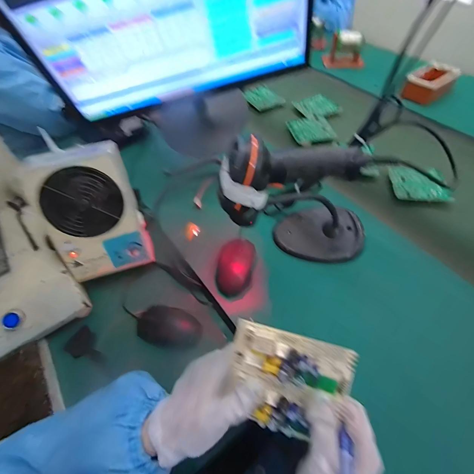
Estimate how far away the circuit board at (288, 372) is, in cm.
26.0
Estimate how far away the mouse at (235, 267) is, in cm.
49.8
